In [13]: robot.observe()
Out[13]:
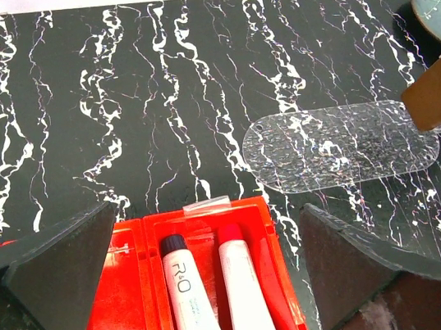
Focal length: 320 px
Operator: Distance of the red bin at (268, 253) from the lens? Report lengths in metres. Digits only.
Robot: 0.309
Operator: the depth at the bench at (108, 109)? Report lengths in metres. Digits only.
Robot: 0.426
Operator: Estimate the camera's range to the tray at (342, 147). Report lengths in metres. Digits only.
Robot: 0.452
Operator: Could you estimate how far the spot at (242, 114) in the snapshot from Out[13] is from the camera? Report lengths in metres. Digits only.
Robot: 0.453
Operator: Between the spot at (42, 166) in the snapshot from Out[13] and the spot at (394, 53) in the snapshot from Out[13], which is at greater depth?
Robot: spot at (394, 53) in the snapshot from Out[13]
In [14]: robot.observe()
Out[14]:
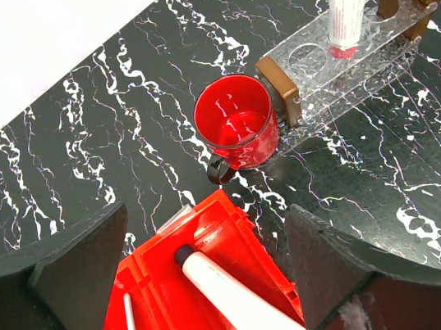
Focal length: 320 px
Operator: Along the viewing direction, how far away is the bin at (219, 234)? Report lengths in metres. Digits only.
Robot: 0.394
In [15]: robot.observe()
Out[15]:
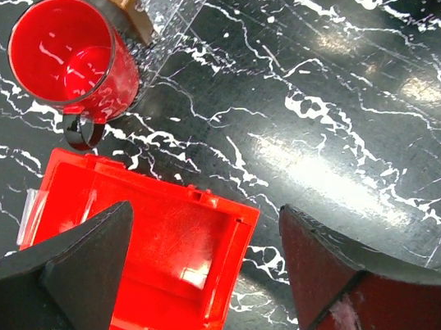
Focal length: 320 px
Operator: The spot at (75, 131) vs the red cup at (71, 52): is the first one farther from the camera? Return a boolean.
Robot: false
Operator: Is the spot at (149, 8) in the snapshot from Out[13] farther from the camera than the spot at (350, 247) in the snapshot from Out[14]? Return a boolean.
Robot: true
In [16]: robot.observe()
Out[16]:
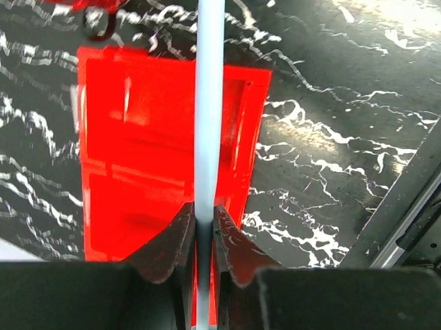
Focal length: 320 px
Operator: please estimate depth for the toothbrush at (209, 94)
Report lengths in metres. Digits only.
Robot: 0.107
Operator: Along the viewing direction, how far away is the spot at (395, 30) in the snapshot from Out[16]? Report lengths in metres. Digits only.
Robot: 0.305
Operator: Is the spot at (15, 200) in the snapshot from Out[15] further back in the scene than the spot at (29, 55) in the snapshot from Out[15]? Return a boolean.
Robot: true
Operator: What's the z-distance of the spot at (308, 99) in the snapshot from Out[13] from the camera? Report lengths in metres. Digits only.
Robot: 0.481
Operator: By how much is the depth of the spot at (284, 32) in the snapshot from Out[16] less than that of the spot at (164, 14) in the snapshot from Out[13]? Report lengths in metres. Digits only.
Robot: 0.189
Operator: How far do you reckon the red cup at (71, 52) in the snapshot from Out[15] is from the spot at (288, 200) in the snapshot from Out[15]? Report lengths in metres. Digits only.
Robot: 0.260
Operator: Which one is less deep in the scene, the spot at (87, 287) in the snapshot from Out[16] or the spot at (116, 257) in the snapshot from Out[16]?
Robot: spot at (87, 287) in the snapshot from Out[16]
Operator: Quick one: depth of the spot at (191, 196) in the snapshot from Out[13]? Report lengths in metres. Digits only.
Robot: 0.390
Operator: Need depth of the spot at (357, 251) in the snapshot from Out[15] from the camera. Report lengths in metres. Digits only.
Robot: 0.091
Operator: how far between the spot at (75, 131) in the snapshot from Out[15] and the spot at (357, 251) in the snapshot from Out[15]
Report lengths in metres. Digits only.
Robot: 0.232
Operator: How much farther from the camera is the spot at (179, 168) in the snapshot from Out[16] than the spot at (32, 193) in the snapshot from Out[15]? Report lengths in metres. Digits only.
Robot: 0.096
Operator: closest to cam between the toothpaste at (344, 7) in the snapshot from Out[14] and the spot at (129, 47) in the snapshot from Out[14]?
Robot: toothpaste at (344, 7) in the snapshot from Out[14]
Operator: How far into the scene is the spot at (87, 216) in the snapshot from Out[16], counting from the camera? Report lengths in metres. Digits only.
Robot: 0.360
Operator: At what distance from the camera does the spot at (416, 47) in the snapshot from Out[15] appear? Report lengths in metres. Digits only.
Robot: 0.330
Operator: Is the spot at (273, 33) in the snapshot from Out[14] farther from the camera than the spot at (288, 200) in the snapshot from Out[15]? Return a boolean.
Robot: true
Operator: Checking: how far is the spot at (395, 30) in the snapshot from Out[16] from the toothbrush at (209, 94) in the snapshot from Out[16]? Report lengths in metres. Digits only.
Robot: 0.278
